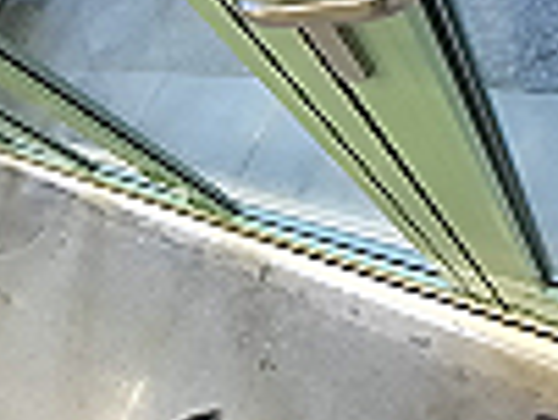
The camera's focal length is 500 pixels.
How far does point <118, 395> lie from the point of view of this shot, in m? 1.693 metres
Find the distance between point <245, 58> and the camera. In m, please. 0.499 metres
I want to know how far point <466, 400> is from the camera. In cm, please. 109.6 centimetres
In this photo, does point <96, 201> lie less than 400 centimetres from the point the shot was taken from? Yes
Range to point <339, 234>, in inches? 54.3 inches
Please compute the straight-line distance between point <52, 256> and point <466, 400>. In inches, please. 71.7 inches
